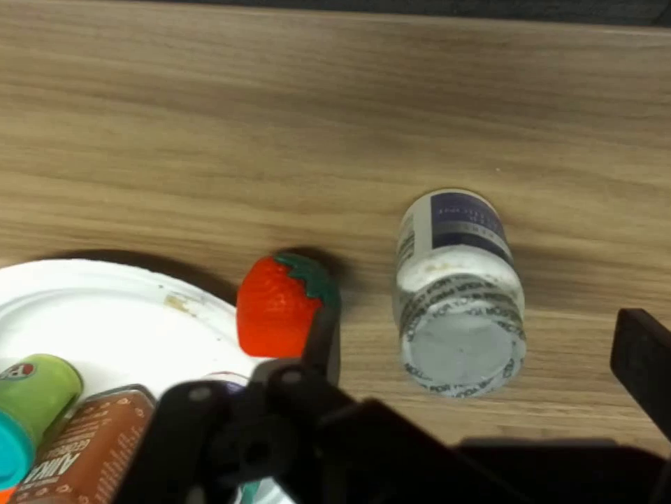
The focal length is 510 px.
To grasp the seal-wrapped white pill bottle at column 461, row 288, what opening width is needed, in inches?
1.7 in
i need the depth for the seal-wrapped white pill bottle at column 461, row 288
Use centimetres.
16.0 cm
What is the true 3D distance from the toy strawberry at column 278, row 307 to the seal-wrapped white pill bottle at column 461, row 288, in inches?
3.4 in
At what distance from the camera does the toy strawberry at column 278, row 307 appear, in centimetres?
21.3 cm
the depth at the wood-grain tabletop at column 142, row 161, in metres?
0.228 m
